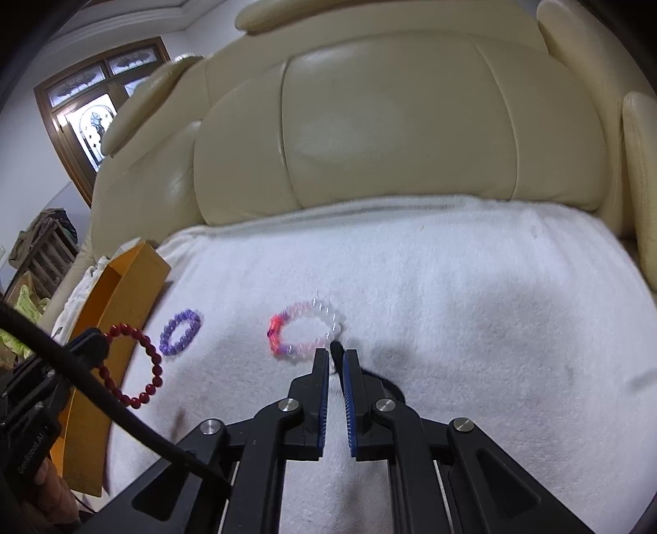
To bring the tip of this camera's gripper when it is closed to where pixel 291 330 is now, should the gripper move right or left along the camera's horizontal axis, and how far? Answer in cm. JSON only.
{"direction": "left", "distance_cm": 3.3}

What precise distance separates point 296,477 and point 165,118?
785mm

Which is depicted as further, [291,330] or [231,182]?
[231,182]

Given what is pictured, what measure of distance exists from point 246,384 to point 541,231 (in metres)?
0.297

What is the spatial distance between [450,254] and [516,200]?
0.142m

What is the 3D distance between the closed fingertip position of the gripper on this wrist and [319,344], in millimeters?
47

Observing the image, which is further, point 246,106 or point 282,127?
point 246,106

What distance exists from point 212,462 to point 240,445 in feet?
0.043

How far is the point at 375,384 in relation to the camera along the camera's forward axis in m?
0.096

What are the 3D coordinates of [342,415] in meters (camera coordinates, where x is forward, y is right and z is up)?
(0.140, 0.006, -0.076)

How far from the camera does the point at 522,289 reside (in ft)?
0.498

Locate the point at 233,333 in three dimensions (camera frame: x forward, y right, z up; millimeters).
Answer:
(207, -87, -39)

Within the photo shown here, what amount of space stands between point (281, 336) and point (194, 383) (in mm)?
90

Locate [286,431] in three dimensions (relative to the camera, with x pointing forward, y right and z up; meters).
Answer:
(0.072, -0.015, -0.047)

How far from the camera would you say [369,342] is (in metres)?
0.169

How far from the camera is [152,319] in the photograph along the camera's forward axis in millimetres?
271

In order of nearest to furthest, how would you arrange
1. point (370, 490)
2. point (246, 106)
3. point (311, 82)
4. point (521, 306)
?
point (370, 490) → point (521, 306) → point (311, 82) → point (246, 106)

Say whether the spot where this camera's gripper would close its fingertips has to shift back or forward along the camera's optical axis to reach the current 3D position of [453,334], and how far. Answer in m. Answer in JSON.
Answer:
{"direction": "forward", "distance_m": 0.022}

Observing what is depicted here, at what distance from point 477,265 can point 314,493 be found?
0.201 meters

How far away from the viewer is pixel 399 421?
0.072 m

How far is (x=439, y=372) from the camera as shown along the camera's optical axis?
139mm

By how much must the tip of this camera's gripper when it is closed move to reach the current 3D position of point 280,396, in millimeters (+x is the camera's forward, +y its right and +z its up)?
(28, -36, -36)

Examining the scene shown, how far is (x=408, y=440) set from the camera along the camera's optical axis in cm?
6.3

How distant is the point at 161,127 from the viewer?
0.462 metres

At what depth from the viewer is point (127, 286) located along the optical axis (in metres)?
0.246

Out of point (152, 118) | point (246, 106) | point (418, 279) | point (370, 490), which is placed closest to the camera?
point (370, 490)

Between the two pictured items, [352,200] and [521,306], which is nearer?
[521,306]
